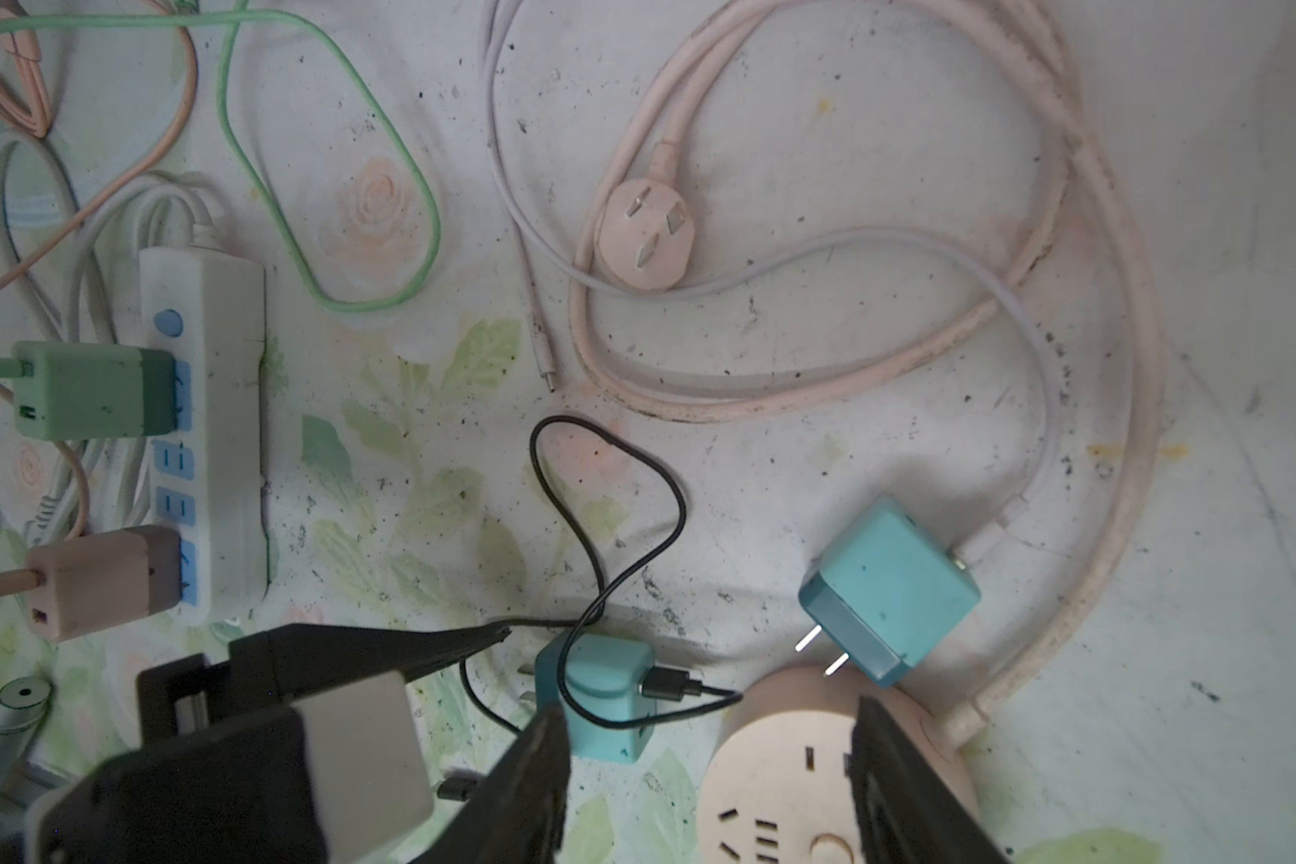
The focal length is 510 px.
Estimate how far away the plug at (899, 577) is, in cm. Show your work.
Actual size ~ 4.6 cm
Edges: (835, 642), (936, 542)
Apparent size = sqrt((936 - 835)**2 + (642 - 542)**2) = 142 px
Depth = focal length * actual size / apparent size = 510 * 4.6 / 142 = 16.5 cm
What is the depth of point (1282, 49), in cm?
14.1
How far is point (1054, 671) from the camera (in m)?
0.175
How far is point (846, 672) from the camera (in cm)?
19.1
